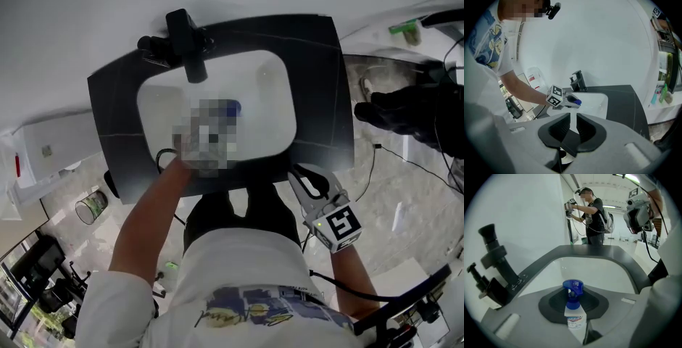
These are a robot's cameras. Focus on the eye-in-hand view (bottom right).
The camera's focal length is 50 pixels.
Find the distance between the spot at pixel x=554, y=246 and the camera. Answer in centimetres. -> ~38.6 centimetres
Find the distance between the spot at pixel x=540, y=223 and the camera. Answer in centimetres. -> ~23.9 centimetres
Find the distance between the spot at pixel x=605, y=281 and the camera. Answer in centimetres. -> ~19.2 centimetres
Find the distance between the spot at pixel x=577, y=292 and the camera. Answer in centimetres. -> ~8.7 centimetres
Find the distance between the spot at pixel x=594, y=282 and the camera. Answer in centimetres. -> ~21.3 centimetres
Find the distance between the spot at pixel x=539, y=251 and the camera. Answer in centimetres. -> ~27.0 centimetres
